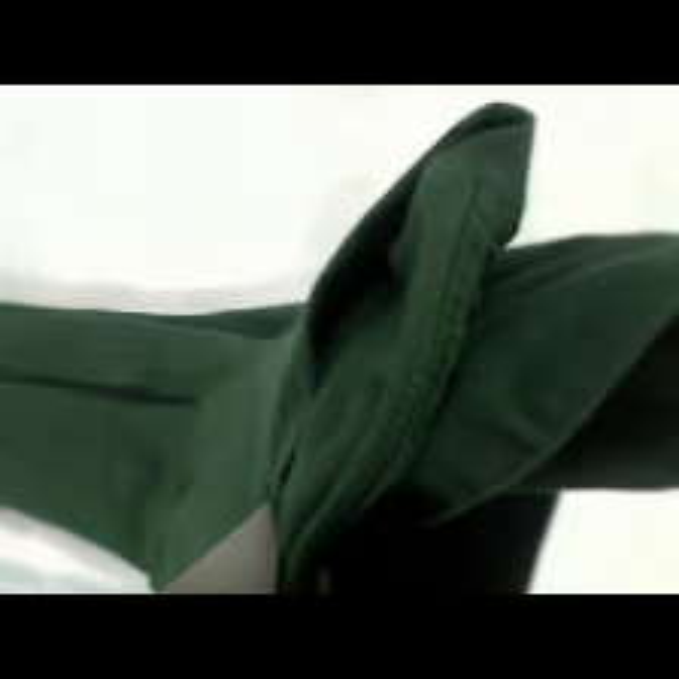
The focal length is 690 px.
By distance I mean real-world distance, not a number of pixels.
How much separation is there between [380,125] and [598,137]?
0.105 metres

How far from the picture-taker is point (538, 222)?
318mm

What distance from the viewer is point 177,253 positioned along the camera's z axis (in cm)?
41.1

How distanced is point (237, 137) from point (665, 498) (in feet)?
0.932

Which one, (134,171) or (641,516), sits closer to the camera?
(641,516)

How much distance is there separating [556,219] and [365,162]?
0.334ft

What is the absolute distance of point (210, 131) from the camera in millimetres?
406

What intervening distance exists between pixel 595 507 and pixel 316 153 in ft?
0.732

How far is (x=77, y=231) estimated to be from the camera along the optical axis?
450 mm

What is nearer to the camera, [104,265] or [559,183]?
[559,183]

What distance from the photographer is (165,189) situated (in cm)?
41.6

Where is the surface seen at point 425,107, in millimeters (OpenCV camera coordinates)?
(65, -135, 346)

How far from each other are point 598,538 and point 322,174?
0.222 meters

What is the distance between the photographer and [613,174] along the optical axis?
11.93 inches

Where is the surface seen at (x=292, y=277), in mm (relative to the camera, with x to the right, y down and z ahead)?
(-1, -54, 375)

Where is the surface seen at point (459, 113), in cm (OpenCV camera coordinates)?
(8.0, -12.9, 33.9)

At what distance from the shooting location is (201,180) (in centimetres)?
40.4

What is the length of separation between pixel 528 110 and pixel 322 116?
0.363ft

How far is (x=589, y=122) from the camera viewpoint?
0.309 meters

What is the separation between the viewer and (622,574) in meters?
0.297

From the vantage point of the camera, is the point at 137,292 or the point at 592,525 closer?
the point at 592,525
